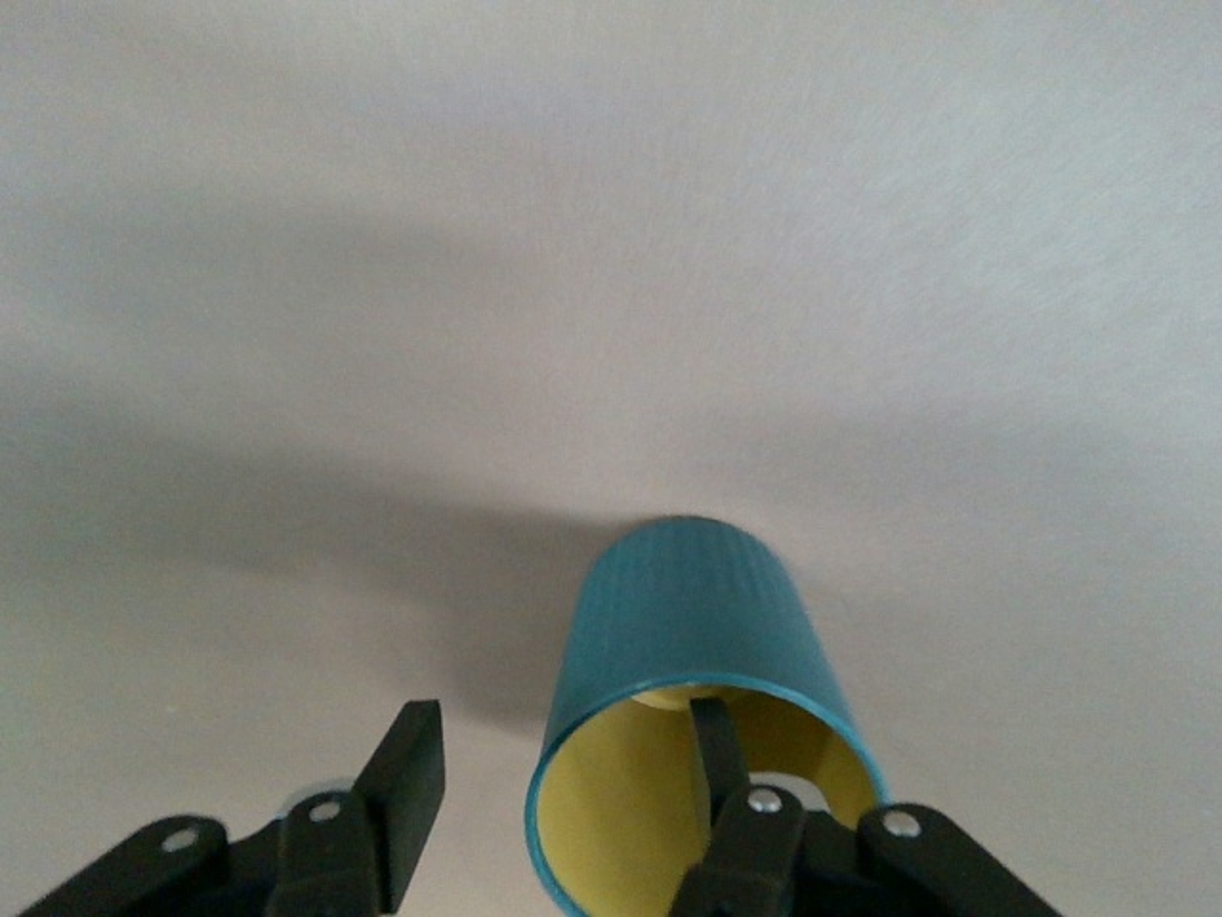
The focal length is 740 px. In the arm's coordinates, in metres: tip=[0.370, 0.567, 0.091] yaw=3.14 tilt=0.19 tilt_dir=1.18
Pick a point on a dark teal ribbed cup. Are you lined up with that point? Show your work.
Dark teal ribbed cup: at (690, 610)
Where the gripper would land: (567, 730)
Gap right in the picture ≈ 0.028 m
Gap up in the picture ≈ 0.016 m
Picture right, in the arm's axes = (cos(yaw), sin(yaw)) = (cos(3.14), sin(3.14)) = (-1.000, 0.002)
Picture up, in the arm's axes = (-sin(yaw), cos(yaw)) = (-0.002, -1.000)
Move = gap right × picture right + gap up × picture up = 0.028 × (-1.000, 0.002) + 0.016 × (-0.002, -1.000) = (-0.028, -0.016) m
New position = tip + move = (0.370, 0.567) + (-0.028, -0.016) = (0.342, 0.551) m
Length of the move = √((-0.028)² + (-0.016)²) = 0.032 m
Lined up (within 0.02 m)? 0.032 ≥ 0.02, so no
